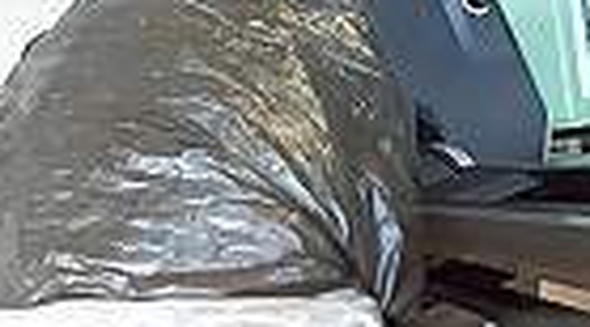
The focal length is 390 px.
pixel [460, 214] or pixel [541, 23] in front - pixel [460, 214]
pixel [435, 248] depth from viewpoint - 22.9cm
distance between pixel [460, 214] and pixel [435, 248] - 2.7cm
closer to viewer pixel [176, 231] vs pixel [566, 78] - pixel [176, 231]
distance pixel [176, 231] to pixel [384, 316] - 7.9cm
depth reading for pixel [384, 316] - 14.1cm
